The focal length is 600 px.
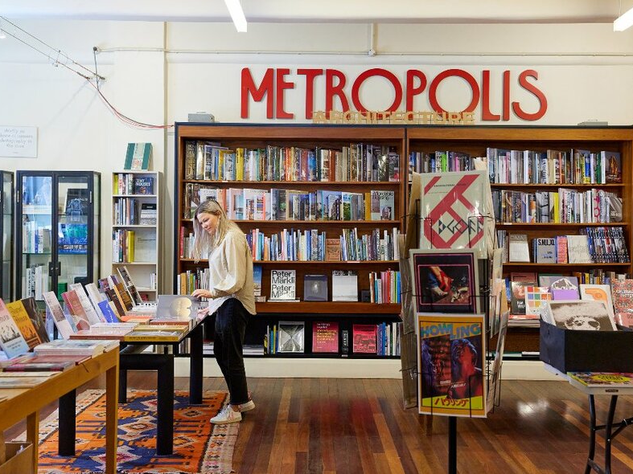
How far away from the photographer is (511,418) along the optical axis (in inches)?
181

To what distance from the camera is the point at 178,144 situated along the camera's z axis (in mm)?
5868

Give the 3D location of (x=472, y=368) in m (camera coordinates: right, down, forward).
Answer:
(0.72, 0.61, 2.76)

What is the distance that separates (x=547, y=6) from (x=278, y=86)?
2.71 meters

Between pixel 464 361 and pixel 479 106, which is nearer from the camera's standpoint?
pixel 464 361

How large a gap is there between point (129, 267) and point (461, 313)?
4388mm

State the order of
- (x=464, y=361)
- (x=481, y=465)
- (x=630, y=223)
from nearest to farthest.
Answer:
(x=464, y=361)
(x=481, y=465)
(x=630, y=223)

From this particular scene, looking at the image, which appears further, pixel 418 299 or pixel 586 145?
pixel 586 145

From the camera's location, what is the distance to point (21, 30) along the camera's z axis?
639cm

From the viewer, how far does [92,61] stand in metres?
6.46

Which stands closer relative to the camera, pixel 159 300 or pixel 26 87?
pixel 159 300

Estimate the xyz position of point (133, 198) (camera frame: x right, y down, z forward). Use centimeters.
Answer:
(-186, -40, 609)

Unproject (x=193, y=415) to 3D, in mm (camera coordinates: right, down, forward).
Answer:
(-937, 1364, 4554)

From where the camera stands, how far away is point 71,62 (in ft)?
21.3

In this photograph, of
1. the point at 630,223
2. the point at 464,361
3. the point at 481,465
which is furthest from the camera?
the point at 630,223

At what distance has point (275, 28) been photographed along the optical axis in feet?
20.8

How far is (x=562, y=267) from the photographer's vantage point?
6182mm

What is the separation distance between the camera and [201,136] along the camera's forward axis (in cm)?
591

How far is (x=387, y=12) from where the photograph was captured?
5528 millimetres

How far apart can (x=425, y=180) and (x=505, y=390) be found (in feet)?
9.86

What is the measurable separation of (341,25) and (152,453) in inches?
182

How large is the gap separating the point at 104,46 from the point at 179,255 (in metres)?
2.45

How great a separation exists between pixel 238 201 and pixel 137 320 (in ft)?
7.38
